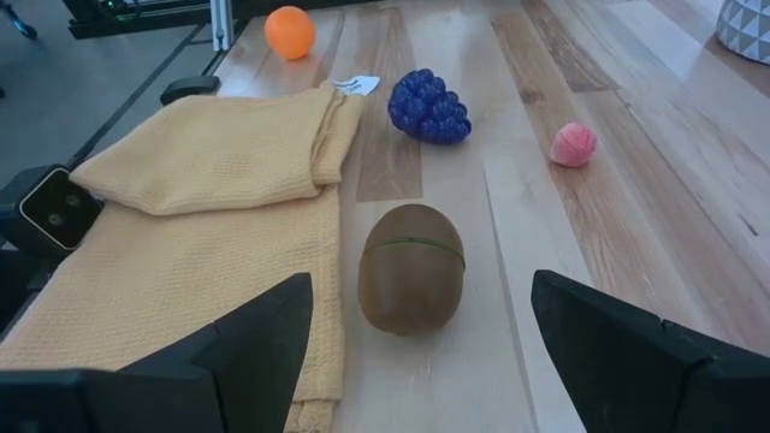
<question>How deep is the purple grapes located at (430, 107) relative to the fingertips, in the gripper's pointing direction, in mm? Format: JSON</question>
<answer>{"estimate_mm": 191}</answer>
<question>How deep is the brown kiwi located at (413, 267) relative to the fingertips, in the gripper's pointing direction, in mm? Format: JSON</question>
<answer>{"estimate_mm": 59}</answer>
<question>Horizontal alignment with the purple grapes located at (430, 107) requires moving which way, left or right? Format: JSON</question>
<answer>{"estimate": "right"}</answer>
